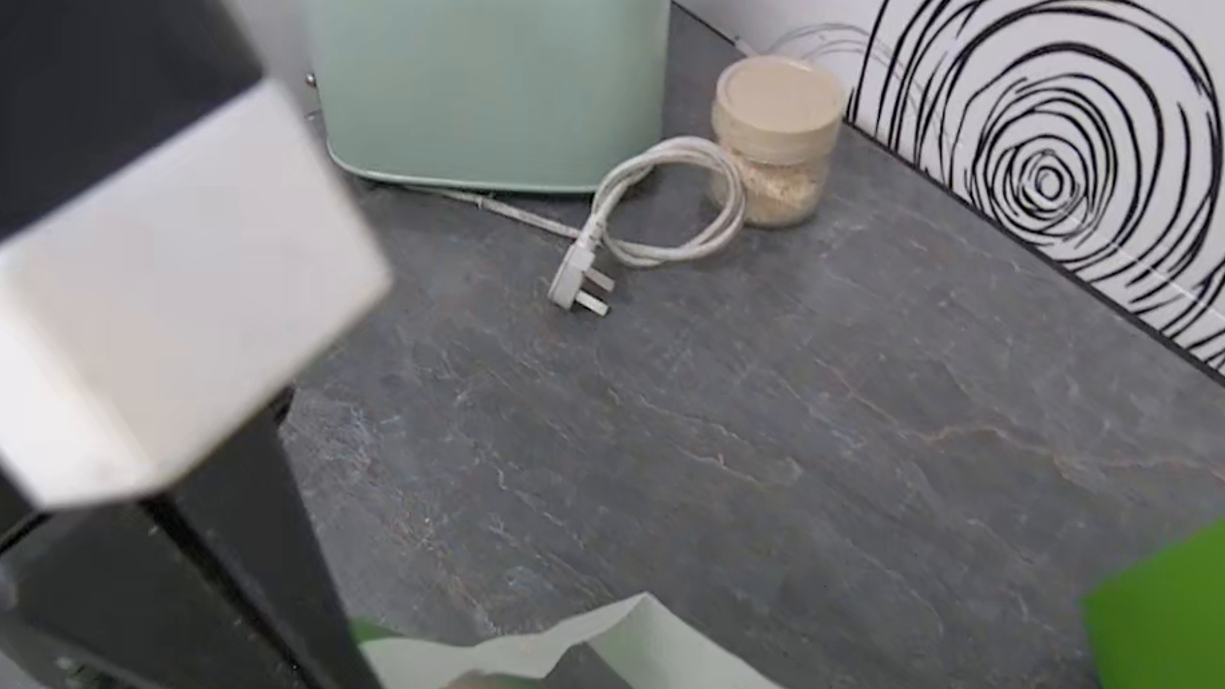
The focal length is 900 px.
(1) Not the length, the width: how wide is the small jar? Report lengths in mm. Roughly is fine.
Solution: Somewhere near 72 millimetres.
